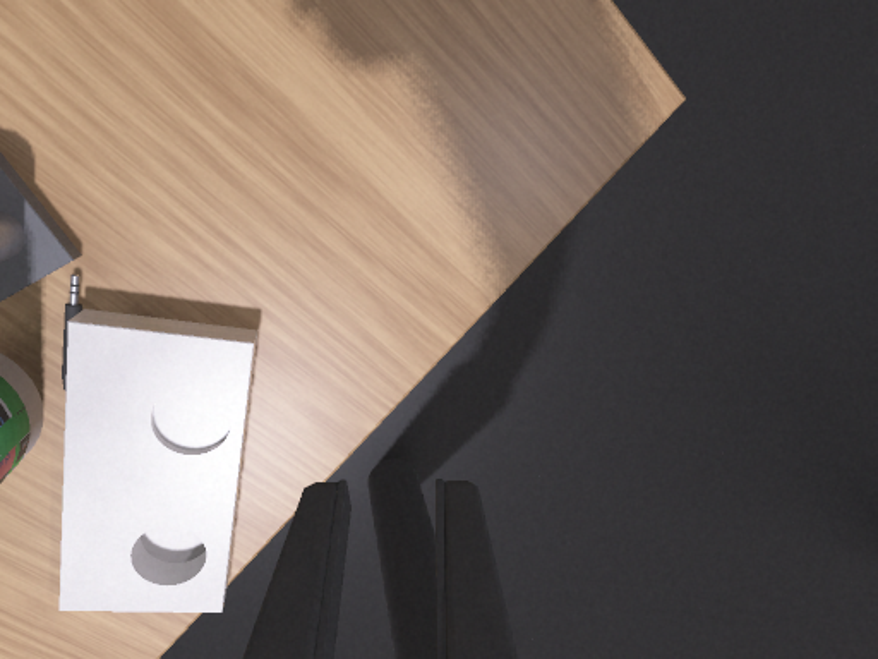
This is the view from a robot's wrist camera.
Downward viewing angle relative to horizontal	69°
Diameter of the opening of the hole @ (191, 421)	3.6 centimetres
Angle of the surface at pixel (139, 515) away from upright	90°
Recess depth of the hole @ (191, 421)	0.4 centimetres
